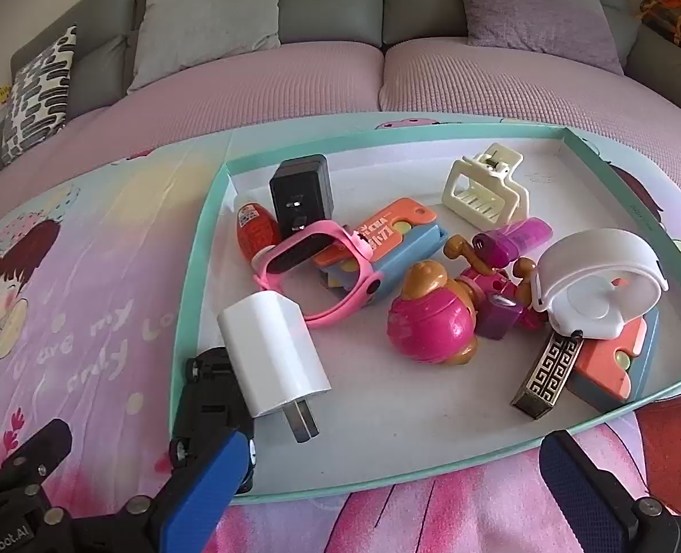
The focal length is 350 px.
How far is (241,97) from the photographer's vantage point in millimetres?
454

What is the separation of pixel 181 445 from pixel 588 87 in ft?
2.287

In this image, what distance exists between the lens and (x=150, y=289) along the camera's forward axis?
0.727ft

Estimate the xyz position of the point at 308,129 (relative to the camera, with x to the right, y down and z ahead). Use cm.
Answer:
(-3.5, -14.8, 33.2)

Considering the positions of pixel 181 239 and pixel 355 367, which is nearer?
pixel 355 367

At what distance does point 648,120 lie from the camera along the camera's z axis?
37.0 cm

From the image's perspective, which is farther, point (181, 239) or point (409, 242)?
point (181, 239)

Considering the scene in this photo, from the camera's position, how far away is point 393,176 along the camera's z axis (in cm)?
25.4

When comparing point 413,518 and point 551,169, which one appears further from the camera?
point 551,169

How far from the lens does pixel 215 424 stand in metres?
0.125

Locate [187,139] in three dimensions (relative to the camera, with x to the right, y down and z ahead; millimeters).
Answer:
(-205, -184, 409)

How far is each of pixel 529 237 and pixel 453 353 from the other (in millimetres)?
85

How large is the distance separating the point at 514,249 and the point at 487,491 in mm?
109

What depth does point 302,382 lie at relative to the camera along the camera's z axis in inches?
4.70

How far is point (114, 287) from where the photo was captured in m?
0.230

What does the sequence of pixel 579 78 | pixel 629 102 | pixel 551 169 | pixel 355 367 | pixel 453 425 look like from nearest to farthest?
pixel 453 425, pixel 355 367, pixel 551 169, pixel 629 102, pixel 579 78

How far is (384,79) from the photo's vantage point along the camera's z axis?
1.813 feet

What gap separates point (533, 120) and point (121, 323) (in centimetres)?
48.7

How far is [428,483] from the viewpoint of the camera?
123 mm

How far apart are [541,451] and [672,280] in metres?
0.171

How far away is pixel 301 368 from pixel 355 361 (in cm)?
4.7

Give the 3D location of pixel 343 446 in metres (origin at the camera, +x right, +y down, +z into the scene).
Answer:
(0.000, 0.072, 0.137)

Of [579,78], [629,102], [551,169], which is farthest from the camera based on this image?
[579,78]
